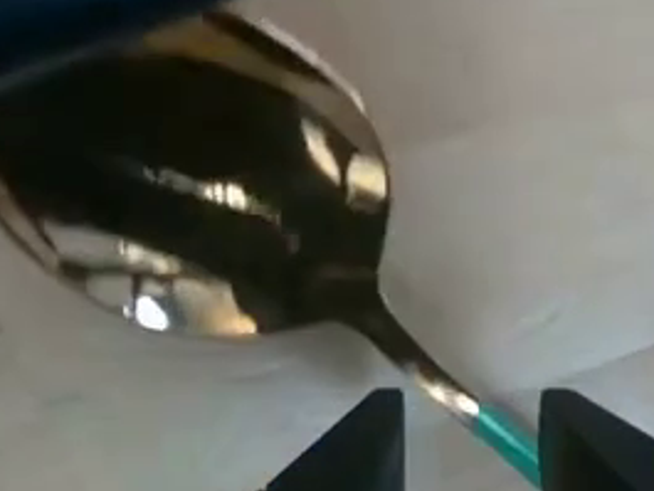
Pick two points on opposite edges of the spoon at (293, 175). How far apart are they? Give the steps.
Physical span ≈ 3.5 cm
Edges: (229, 336), (334, 75)
Apparent span = √((334 - 229)² + (336 - 75)²) = 281 px
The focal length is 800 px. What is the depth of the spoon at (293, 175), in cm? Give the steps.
Depth = focal length · physical span / apparent span = 800 · 3.5 / 281 = 10.0 cm
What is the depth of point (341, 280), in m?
0.105
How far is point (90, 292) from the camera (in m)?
0.095
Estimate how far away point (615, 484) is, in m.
0.077
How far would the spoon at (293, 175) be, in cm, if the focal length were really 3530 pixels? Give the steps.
Depth = focal length · physical span / apparent span = 3530 · 3.5 / 281 = 44.0 cm
